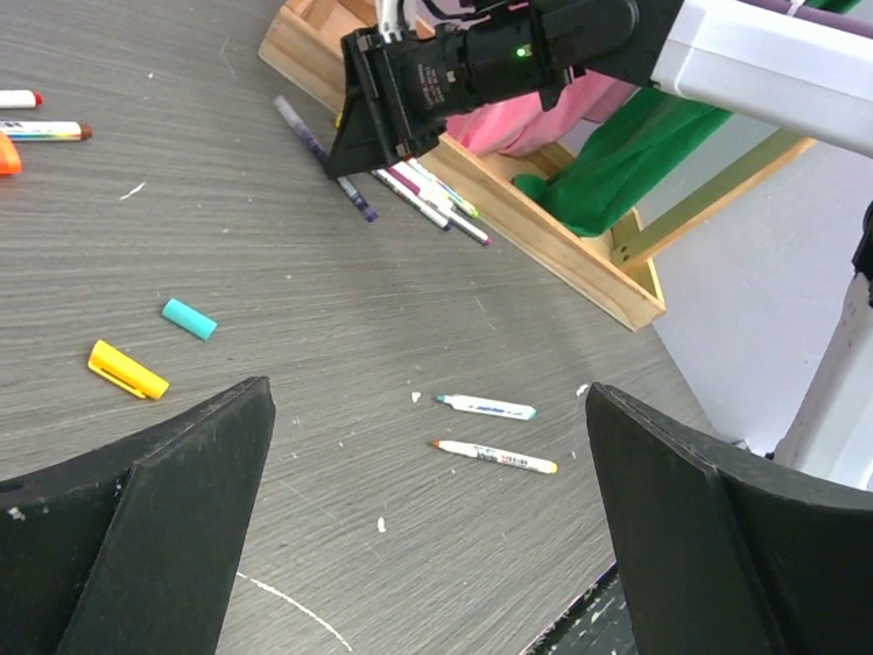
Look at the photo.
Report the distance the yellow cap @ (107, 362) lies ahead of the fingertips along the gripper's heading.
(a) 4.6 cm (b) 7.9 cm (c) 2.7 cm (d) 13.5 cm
b
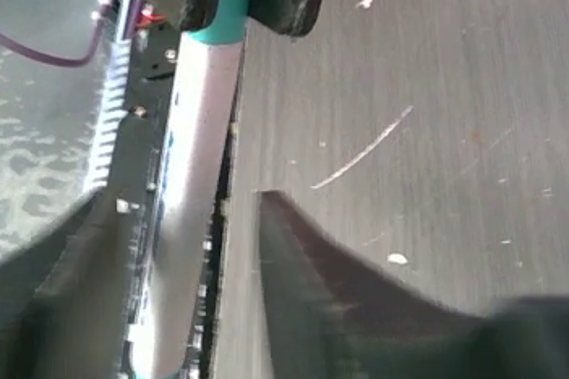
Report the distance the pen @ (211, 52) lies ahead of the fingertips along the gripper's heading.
0.9 cm
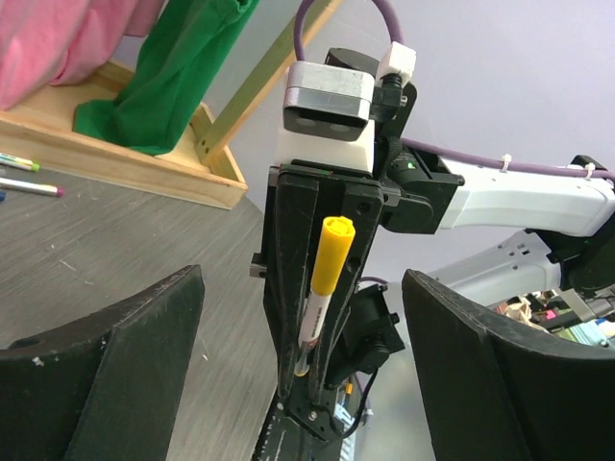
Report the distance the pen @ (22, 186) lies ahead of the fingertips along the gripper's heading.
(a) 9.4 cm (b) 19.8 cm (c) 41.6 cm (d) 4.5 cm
b
